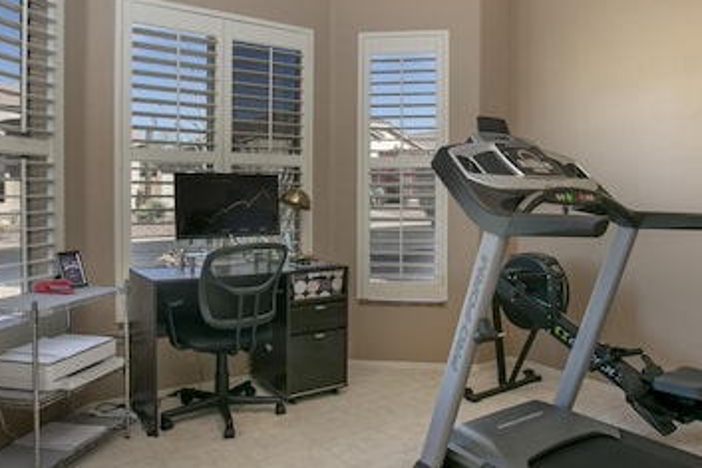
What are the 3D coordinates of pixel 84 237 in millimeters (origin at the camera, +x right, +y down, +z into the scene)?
(-1508, 14, 3544)

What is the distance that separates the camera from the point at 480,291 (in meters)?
2.33

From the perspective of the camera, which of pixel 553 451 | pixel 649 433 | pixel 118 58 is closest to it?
pixel 553 451

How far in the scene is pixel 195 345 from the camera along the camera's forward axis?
321 cm

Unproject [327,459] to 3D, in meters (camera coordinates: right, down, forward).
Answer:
(-0.10, 1.08, 2.89)

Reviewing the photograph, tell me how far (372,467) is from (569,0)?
3228 mm

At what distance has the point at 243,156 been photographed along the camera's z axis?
4030mm

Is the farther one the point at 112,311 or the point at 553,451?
the point at 112,311

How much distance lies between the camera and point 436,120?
4.14 metres

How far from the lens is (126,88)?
3.63m

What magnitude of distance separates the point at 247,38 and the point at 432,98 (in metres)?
1.34

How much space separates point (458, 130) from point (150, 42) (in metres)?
2.09

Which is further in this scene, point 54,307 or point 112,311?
point 112,311

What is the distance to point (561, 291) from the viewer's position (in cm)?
341

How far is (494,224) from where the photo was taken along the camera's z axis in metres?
2.19

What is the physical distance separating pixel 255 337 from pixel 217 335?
0.66 ft

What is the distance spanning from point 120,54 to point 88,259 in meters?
1.22

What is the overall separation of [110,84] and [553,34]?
9.61 ft

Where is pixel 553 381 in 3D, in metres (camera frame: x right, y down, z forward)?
(1.41, 1.01, 3.93)

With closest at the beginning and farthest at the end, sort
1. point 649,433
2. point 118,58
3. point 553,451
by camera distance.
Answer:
1. point 553,451
2. point 649,433
3. point 118,58

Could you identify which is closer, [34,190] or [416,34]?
[34,190]

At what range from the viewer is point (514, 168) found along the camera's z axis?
2.37 m

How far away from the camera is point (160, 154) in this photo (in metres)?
3.75
